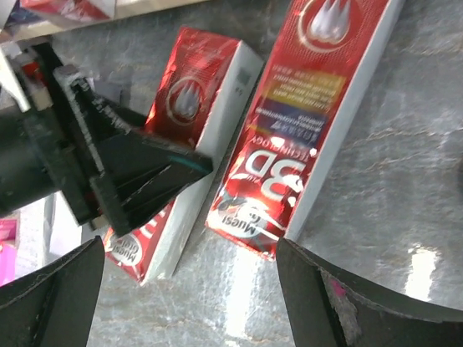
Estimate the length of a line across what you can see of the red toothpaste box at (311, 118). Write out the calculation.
Actual span ~ 6.1 cm
Edge pixels: (255, 94), (345, 133)
Span in the image = sqrt((345 - 255)**2 + (133 - 94)**2) = 98 px
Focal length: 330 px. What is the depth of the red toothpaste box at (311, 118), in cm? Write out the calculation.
Distance = focal length * actual span / span in the image = 330 * 6.1 / 98 = 20.5 cm
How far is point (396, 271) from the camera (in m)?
0.21
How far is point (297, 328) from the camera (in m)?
0.12
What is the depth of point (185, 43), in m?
0.24
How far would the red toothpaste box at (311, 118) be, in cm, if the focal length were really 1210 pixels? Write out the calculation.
Distance = focal length * actual span / span in the image = 1210 * 6.1 / 98 = 75.3 cm
